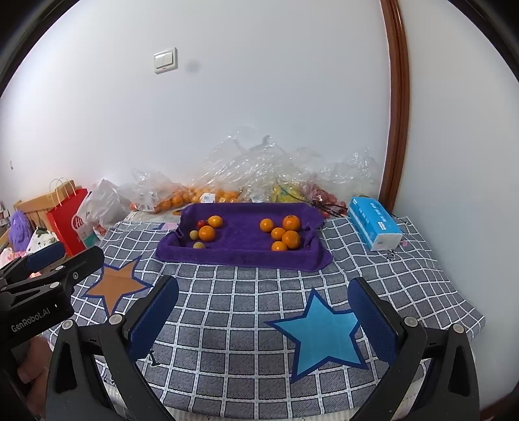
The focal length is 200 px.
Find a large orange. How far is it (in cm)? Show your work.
Location: (291, 239)
Endpoints: (285, 232), (298, 246)
Size in pixels = sqrt((298 - 285)**2 + (246 - 232)**2) = 19 px
Actual size ~ 4.3 cm
Distance = focal length * actual size / size in pixels = 200 * 4.3 / 19 = 45.3 cm
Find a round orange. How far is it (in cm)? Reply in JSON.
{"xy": [206, 233], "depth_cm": 46.7}
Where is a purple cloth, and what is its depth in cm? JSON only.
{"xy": [240, 243], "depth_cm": 46.9}
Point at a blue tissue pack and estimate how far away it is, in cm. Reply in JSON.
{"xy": [377, 228], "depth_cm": 40.1}
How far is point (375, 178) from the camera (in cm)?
67.7
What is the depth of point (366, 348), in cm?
23.2
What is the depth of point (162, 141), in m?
0.614
